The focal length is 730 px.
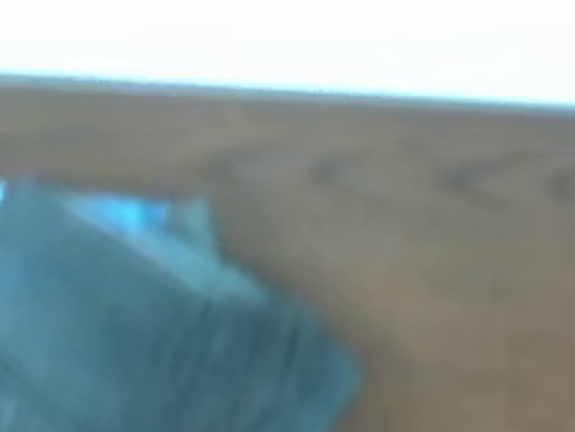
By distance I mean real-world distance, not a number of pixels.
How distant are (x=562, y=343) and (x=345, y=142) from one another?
24.5 cm

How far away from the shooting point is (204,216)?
1.748 ft

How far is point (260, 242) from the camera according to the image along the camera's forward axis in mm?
561

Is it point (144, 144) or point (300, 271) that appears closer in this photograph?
point (300, 271)

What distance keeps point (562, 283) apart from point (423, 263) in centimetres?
11.0

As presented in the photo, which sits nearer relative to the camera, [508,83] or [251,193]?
[251,193]

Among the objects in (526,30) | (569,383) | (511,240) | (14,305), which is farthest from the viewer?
(526,30)

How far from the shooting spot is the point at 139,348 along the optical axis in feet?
1.340

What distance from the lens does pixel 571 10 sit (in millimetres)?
605

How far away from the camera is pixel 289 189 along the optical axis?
596 mm

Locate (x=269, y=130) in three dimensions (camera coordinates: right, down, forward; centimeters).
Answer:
(-1.5, -7.1, 63.3)

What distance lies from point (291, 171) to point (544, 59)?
24.6cm

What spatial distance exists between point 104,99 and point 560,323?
418 mm

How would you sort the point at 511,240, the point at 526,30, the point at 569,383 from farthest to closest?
the point at 526,30 → the point at 511,240 → the point at 569,383

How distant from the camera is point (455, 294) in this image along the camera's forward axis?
54.5cm

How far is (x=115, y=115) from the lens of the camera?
0.630 m

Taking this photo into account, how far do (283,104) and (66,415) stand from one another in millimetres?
354

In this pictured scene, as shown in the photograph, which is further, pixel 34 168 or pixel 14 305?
pixel 34 168

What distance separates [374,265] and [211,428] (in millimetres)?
216

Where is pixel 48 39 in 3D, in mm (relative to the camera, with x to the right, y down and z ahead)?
(-198, -145, 627)

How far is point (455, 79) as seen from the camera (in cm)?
66.0

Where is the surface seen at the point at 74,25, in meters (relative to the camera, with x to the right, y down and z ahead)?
(-0.173, -0.154, 0.617)

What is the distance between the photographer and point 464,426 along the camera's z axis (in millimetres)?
478
